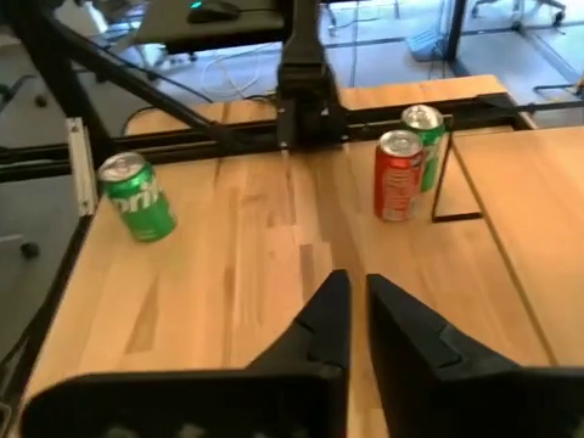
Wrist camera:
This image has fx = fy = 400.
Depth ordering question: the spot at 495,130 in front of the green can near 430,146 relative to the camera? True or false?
false
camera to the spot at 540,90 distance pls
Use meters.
2.15
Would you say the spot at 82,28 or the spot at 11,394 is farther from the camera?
spot at 82,28
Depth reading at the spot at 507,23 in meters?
2.78
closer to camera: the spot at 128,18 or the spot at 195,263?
spot at 195,263
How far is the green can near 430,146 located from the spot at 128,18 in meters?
3.00
